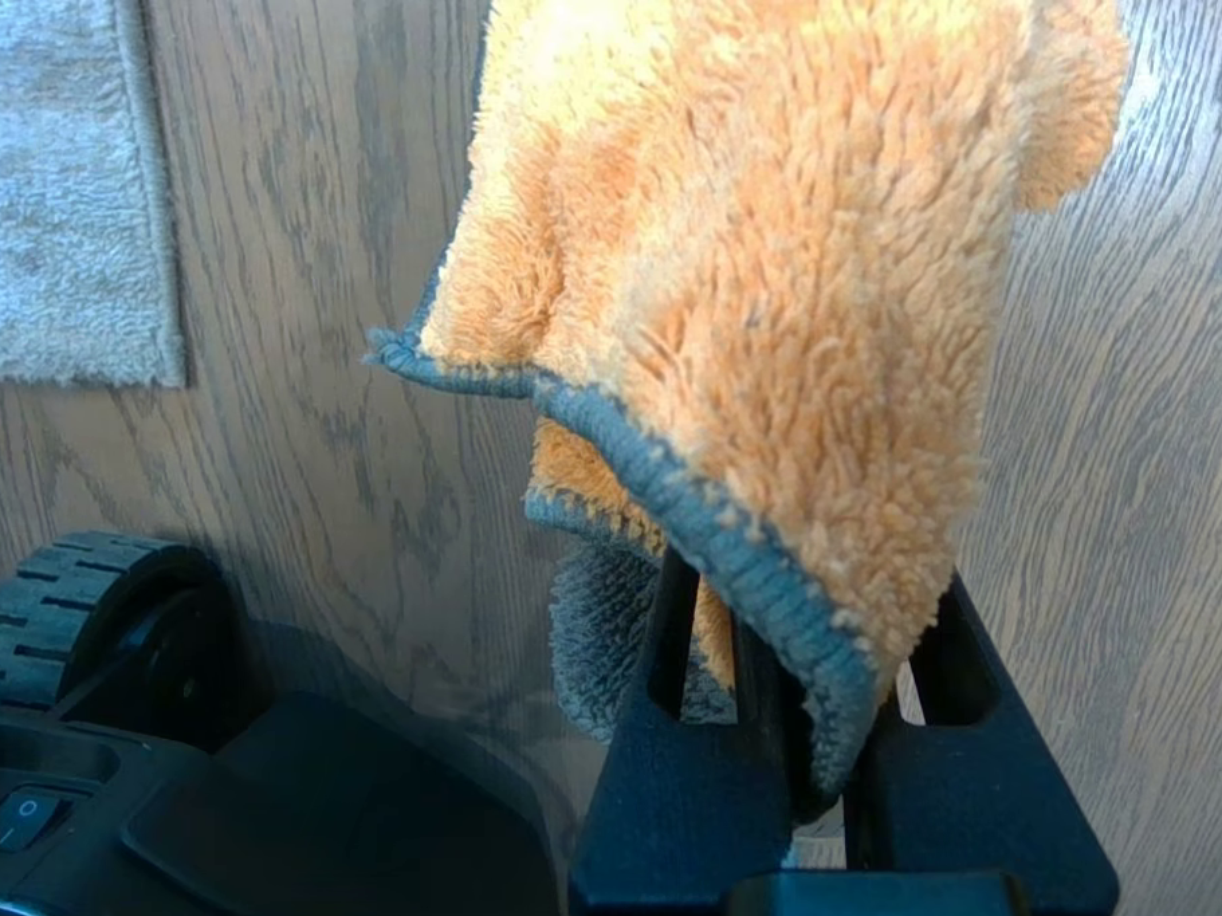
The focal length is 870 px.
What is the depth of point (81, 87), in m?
0.39
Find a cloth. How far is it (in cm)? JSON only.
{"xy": [19, 283], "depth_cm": 41.5}
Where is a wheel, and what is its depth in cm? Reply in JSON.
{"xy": [85, 585], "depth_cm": 40.9}
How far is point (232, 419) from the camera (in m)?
0.47
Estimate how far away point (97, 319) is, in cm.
42.5
